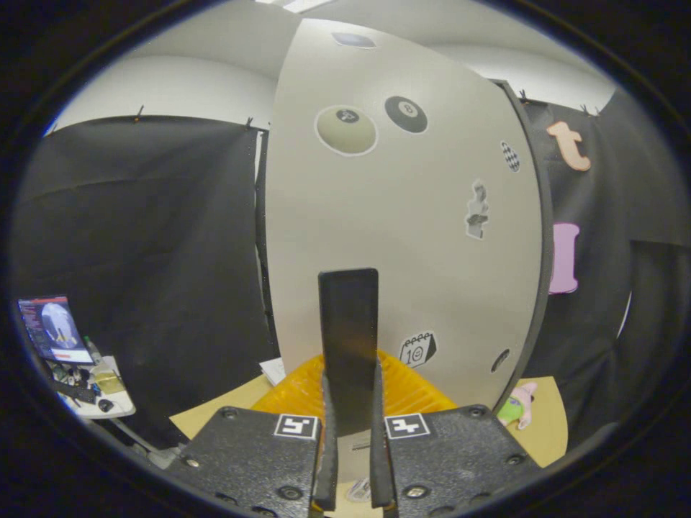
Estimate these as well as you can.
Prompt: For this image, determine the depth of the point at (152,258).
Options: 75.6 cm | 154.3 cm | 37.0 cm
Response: 75.6 cm

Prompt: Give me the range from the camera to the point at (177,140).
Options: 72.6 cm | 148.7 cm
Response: 72.6 cm

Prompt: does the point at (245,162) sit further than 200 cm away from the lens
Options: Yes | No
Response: No

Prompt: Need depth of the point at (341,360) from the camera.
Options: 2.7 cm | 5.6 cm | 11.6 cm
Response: 11.6 cm

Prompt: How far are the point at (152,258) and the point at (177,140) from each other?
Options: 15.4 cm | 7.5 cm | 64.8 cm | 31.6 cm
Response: 64.8 cm

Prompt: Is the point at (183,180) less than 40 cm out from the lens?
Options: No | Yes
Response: No

